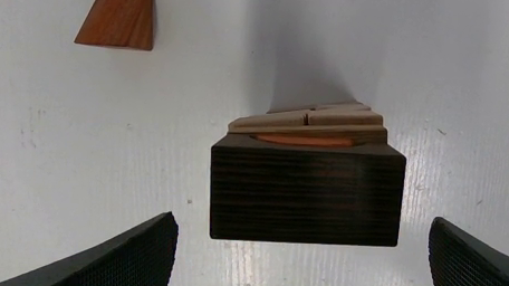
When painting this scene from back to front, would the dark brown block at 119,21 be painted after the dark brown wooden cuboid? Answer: no
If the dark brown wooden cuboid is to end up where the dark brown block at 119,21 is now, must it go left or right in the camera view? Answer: left
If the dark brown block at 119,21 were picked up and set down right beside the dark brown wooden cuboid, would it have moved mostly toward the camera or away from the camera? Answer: toward the camera
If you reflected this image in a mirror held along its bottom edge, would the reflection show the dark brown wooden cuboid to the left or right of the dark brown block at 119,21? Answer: right
